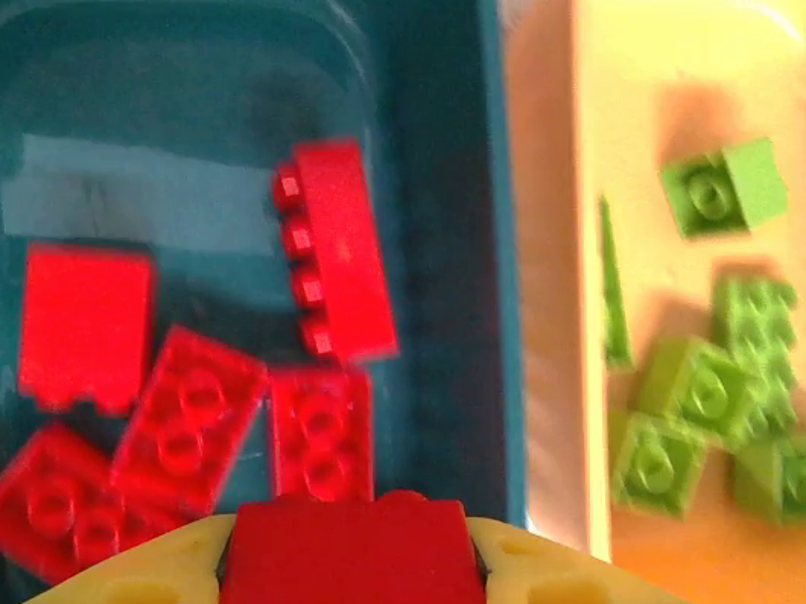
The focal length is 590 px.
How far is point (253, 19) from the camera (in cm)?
19.2
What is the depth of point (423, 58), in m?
0.18
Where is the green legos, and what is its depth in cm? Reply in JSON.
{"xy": [700, 413], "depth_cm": 21.9}
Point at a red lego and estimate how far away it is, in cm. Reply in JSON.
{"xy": [349, 594], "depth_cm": 6.6}
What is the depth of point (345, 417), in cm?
18.8
